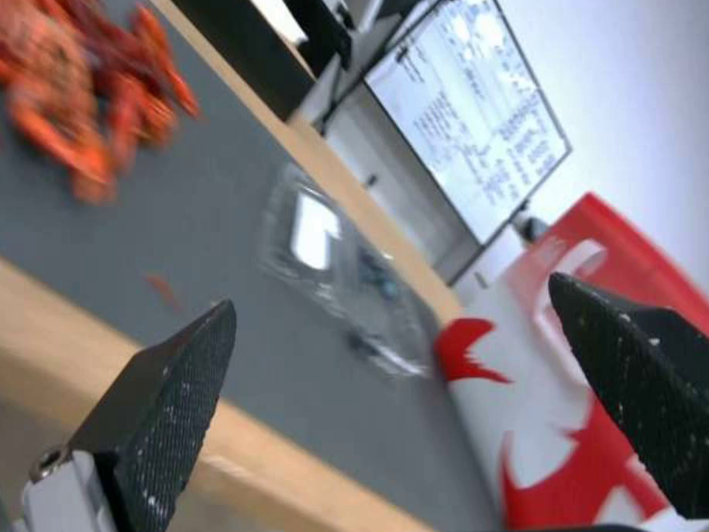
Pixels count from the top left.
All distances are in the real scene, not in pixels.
spatial distance the spot at pixel (198, 404) to the spot at pixel (158, 412):
0.019 meters
the spot at pixel (158, 412) depth value:
0.077 meters
distance camera to the spot at pixel (130, 437):
0.069 meters
3D dist the spot at pixel (130, 437) to the spot at pixel (652, 295):
0.490 meters
more distant: the spot at pixel (695, 388) or the spot at pixel (652, 295):
the spot at pixel (652, 295)
distance from camera to the spot at pixel (631, 342):
0.082 meters
closest to lens, the spot at pixel (198, 404) or the spot at pixel (135, 505):
the spot at pixel (135, 505)
